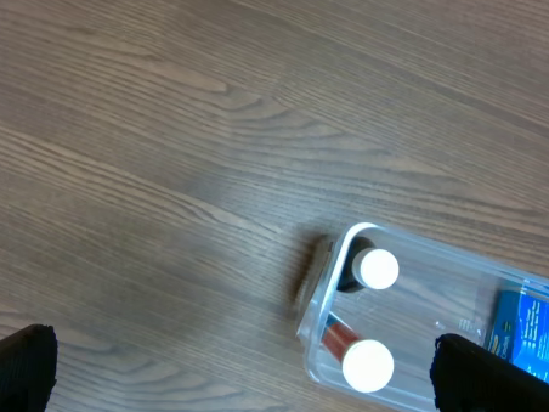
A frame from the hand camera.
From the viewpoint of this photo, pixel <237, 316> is 38.5 centimetres away.
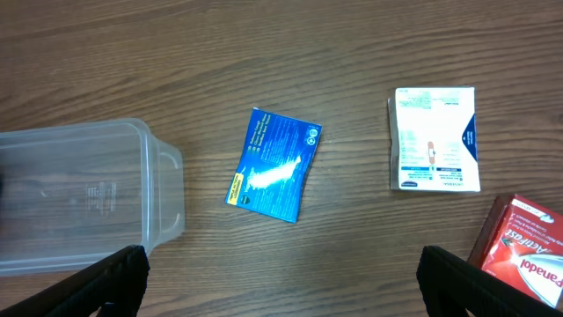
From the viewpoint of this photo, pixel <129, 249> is 8.8 centimetres away.
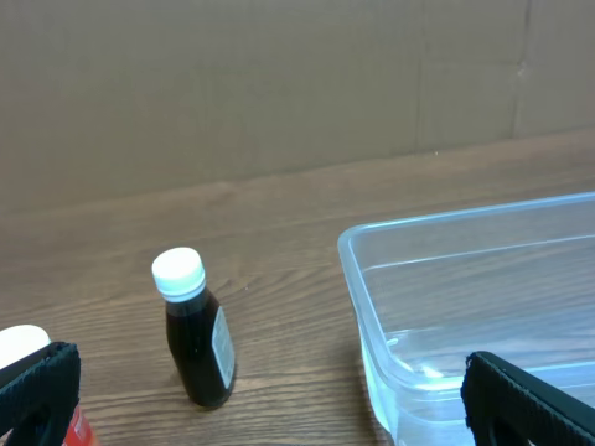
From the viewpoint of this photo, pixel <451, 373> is 28.1 centimetres away.
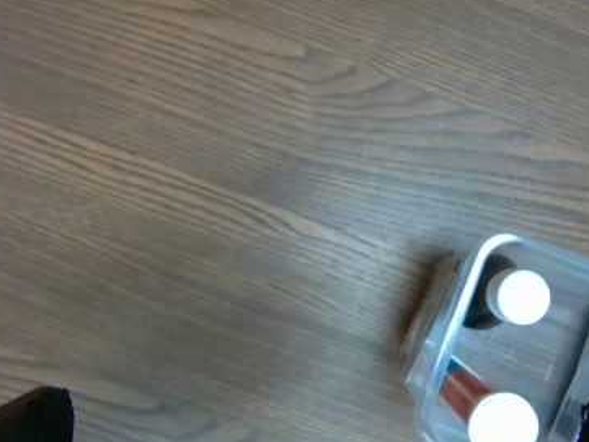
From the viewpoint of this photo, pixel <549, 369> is 38.8 centimetres away.
